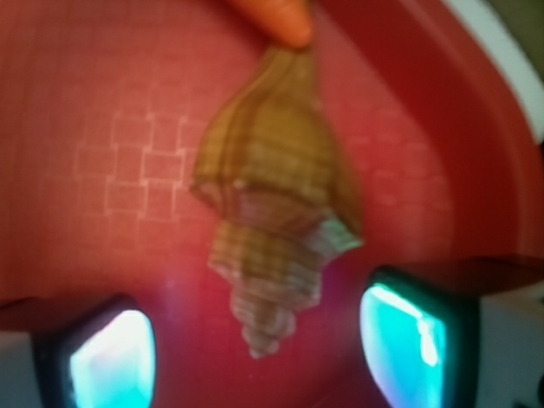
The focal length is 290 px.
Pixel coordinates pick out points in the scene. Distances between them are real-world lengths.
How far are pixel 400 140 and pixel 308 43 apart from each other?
0.036m

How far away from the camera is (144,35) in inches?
2.80

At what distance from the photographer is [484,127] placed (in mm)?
68

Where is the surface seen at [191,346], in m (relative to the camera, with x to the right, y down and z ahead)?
(-0.021, 0.037, 0.072)

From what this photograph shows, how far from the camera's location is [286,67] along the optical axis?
7.0 cm

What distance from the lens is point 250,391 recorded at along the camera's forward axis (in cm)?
7.4

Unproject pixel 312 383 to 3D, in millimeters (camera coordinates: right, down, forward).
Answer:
(11, 50, 77)

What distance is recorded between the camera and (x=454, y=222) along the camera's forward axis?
0.268 ft

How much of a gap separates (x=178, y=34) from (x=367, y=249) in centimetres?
7.6

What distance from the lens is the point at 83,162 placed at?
6.8 cm

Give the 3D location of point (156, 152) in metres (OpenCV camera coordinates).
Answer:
(-0.029, -0.013, 0.071)

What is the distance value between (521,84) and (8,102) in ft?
0.513

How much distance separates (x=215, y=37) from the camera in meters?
0.074

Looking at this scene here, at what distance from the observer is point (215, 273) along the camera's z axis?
0.073 m

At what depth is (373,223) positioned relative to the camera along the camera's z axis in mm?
78

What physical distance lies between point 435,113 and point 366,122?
1.7cm

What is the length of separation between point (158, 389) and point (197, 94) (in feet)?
0.255

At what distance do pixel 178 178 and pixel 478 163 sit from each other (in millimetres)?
77
